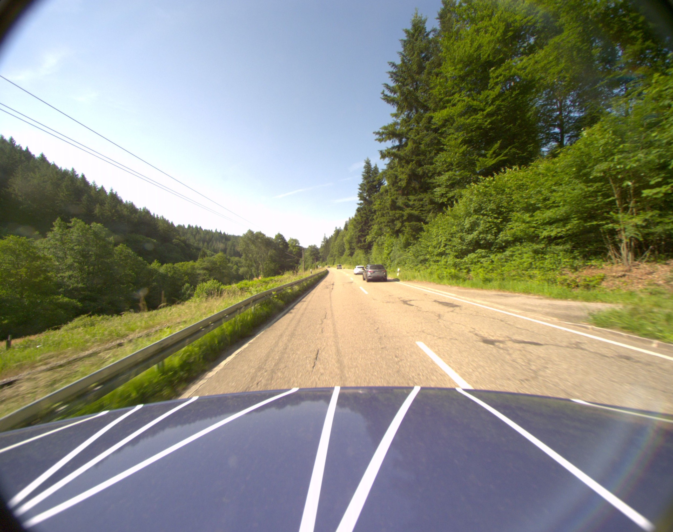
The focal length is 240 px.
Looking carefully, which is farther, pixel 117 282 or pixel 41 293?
pixel 117 282

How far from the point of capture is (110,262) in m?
61.5

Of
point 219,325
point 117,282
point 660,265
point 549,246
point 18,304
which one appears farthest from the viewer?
point 117,282

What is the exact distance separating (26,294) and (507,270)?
175ft

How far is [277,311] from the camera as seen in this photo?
28.4ft

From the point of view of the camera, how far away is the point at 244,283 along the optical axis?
134 feet

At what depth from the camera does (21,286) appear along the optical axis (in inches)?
1148

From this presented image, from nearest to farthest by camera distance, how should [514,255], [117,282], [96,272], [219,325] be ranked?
[219,325], [514,255], [96,272], [117,282]

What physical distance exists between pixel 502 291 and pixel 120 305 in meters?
78.3

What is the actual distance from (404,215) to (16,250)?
48490mm

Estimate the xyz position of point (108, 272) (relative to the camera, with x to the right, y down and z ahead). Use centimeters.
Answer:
(-5926, 86, 6112)

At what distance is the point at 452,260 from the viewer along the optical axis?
17.8 meters

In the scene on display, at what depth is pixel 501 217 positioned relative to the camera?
49.4ft

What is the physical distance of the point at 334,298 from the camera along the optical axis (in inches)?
484

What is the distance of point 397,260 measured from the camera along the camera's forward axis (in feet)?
121

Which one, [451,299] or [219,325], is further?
[451,299]

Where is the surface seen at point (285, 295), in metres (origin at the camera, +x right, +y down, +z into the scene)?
(-2.37, 1.21, 10.79)

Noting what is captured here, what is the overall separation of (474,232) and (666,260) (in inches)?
324

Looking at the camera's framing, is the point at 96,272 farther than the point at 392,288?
Yes

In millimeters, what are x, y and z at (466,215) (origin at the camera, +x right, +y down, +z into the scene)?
(9290, -3834, 17001)

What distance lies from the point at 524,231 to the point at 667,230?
477cm

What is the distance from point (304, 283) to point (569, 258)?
15.8 m

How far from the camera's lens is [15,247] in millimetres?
29233
